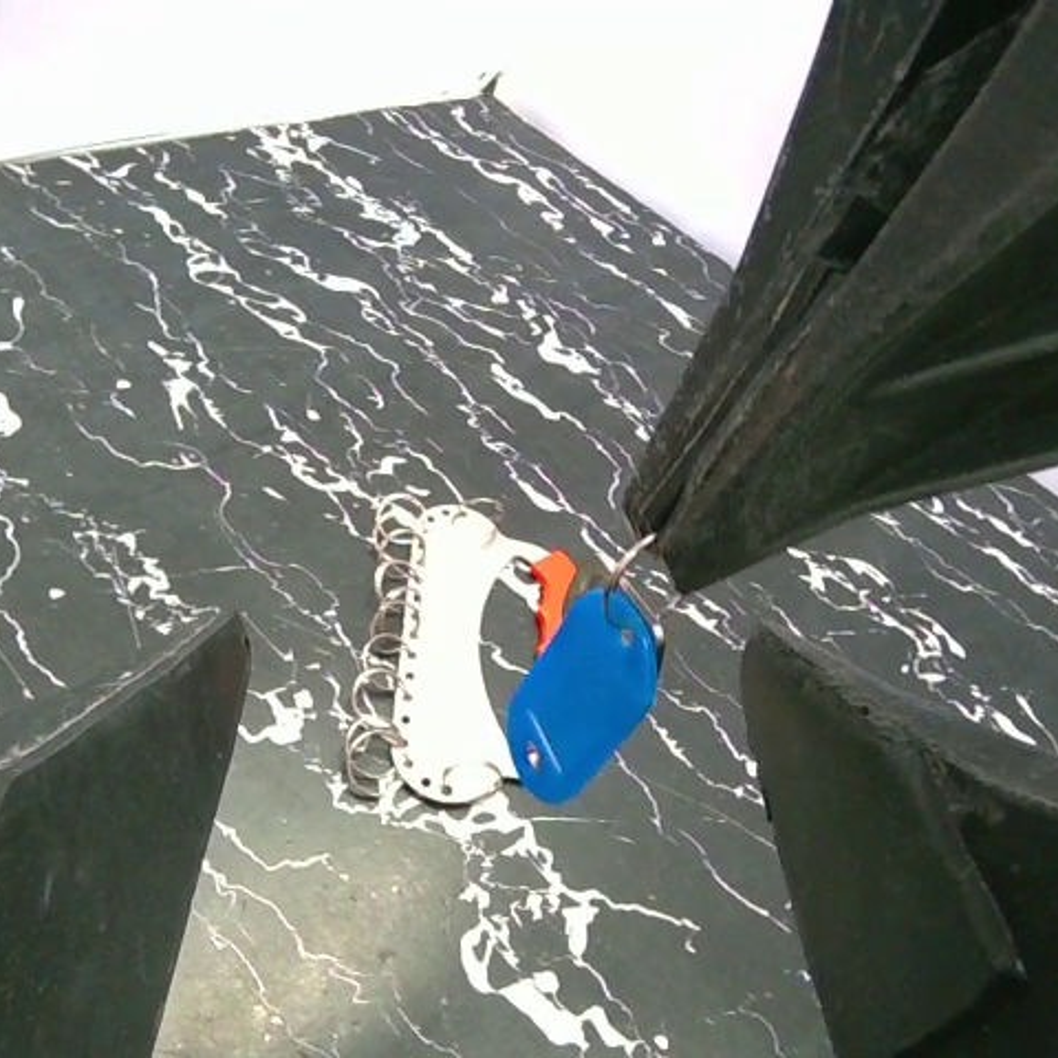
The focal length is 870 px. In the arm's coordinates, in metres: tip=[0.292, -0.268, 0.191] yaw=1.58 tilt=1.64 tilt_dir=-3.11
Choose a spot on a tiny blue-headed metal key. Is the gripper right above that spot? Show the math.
Tiny blue-headed metal key: pixel (587, 693)
Where the gripper would land: (324, 973)
Gap right in the image ≈ 0.014 m
Gap up in the image ≈ -0.012 m (as if seen from straight overhead; perspective puts the point's pixel above the landing spot)
Image right, in the arm's axes = (cos(yaw), sin(yaw)) = (cos(1.58), sin(1.58)) = (-0.009, 1.000)
Image up, in the arm's axes = (-sin(yaw), cos(yaw)) = (-1.000, -0.009)
Move = gap right × image right + gap up × image up = 0.014 × (-0.009, 1.000) + (-0.012) × (-1.000, -0.009) = (0.012, 0.014) m
New position = tip + move = (0.292, -0.268) + (0.012, 0.014) = (0.304, -0.254) m
Length of the move = √(0.012² + 0.014²) = 0.018 m
Lined up (within 0.02 m)? 0.018 < 0.02, so yes
